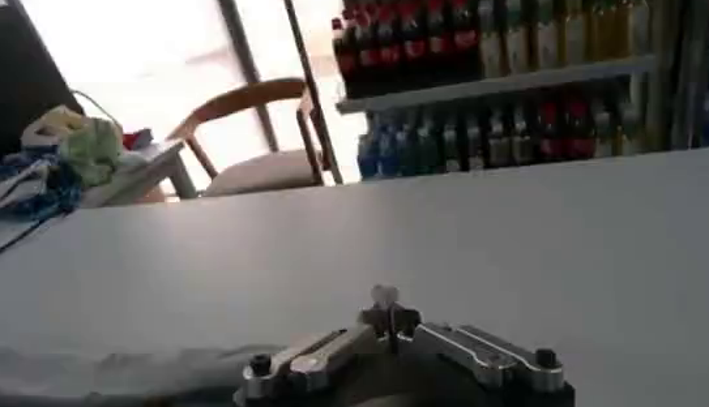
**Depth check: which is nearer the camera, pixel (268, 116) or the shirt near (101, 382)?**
shirt near (101, 382)

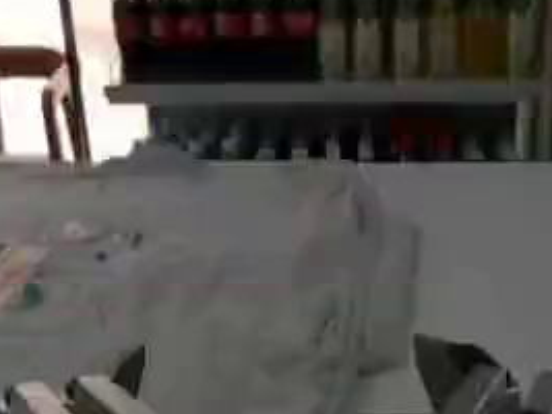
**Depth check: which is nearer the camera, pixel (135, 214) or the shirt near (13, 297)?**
shirt near (13, 297)

